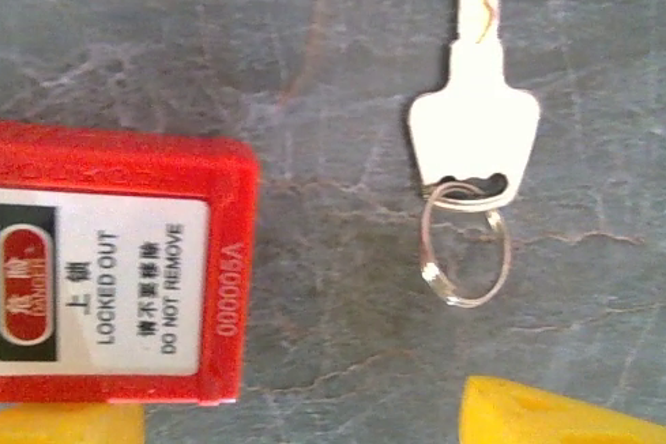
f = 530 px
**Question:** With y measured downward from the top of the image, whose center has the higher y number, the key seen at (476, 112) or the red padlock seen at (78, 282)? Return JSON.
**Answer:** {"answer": "the red padlock"}

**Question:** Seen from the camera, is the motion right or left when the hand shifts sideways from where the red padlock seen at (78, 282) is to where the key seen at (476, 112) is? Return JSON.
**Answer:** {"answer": "right"}

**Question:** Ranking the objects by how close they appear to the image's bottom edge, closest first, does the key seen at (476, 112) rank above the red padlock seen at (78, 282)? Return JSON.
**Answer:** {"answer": "no"}

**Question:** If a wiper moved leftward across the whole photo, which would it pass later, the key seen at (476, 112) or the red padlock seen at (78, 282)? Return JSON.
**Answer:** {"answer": "the red padlock"}

